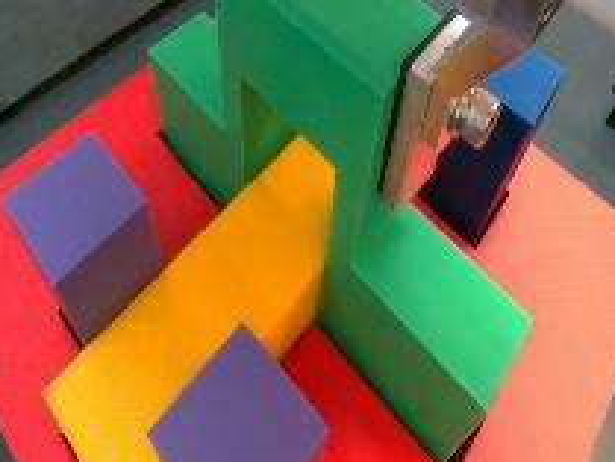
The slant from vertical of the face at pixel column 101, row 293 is 3 degrees.
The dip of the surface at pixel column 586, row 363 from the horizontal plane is 1 degree.
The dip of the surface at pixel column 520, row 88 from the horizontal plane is 2 degrees.
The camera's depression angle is 56 degrees.
